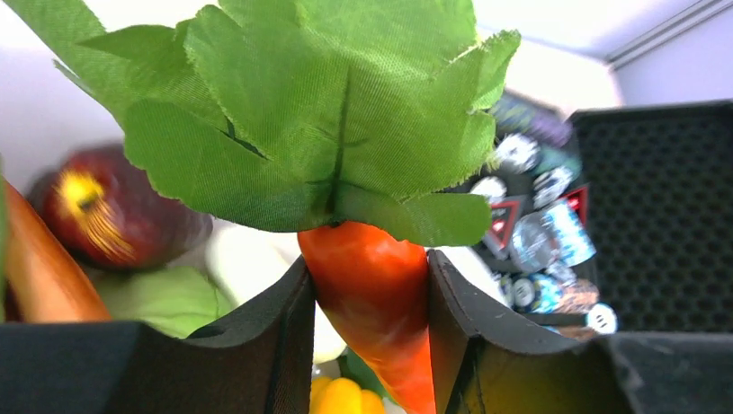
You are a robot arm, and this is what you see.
The camera is separated from the spot at <555, 22> by 0.62 meters.
Looking at the spot at <377, 351> and the spot at <120, 213>, what sits nearer the lens is the spot at <377, 351>.
Of the spot at <8, 284> and the spot at <547, 107>, the one in front from the camera's view is the spot at <8, 284>.
The spot at <694, 273> is at a depth of 0.44 meters.
The spot at <18, 39> sits 0.27 meters from the camera.
